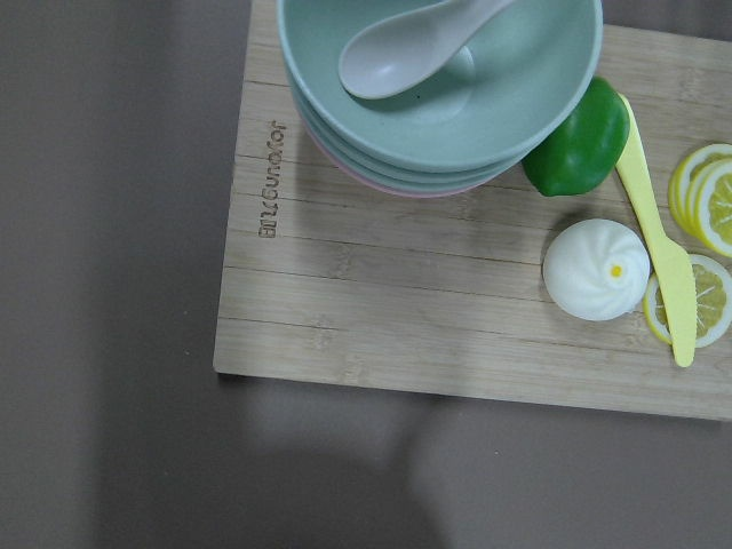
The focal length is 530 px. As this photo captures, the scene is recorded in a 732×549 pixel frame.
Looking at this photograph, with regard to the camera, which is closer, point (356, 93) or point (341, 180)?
point (356, 93)

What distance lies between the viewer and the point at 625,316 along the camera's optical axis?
333 millimetres

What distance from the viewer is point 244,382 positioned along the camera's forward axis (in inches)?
13.11

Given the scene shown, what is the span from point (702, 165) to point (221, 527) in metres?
0.38

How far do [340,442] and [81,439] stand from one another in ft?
0.53

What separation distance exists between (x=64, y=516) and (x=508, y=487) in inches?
11.06

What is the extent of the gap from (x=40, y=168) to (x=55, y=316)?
0.09m

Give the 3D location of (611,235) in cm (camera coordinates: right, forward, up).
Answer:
(14.0, 30.3, 2.2)

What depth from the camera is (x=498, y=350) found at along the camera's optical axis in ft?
1.08

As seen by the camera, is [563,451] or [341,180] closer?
[341,180]

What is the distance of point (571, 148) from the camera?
284 mm

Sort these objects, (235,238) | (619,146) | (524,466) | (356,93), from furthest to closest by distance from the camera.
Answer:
(524,466) → (235,238) → (619,146) → (356,93)

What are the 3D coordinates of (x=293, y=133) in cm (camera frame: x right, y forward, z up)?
(-4.5, 31.8, 8.4)

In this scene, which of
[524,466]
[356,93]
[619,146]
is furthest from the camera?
[524,466]

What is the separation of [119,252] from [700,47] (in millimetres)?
389

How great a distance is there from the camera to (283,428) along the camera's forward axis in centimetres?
33.5

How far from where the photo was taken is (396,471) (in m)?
0.34

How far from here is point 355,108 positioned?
0.26m

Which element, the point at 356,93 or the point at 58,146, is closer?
the point at 356,93

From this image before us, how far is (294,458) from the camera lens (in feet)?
1.10

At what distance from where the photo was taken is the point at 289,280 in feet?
1.05

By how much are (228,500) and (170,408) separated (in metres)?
0.07

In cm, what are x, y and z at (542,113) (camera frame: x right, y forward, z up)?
(7.7, 23.3, 7.0)
